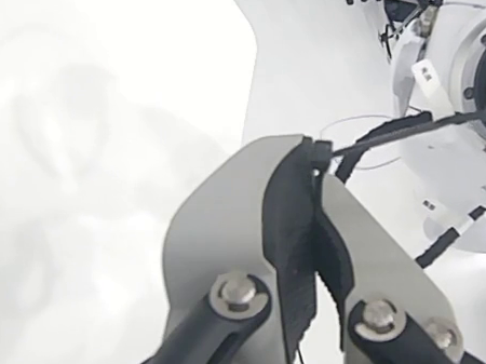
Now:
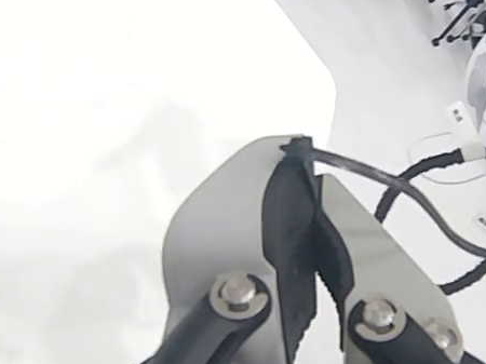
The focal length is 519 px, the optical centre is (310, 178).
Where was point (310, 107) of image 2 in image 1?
[231, 68]
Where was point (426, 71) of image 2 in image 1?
[340, 31]
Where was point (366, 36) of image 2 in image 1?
out of view
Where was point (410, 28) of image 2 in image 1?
out of view
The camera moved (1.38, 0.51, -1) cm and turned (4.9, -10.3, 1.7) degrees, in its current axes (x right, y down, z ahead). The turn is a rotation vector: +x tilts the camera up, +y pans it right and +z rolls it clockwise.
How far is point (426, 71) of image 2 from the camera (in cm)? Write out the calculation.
Same point in image 1: (340, 31)
Lens distortion: small
Corrected for the turn = (340, 31) rotated by (-4.9, 10.3, -1.7) degrees = (430, 73)
Disparity in x = 430 - 426 = 4 px, too small to triangulate
Depth ≈ 345.2 cm
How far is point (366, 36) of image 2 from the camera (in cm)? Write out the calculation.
Same point in image 1: out of view, so can't triangulate
Depth ≈ 285.0 cm
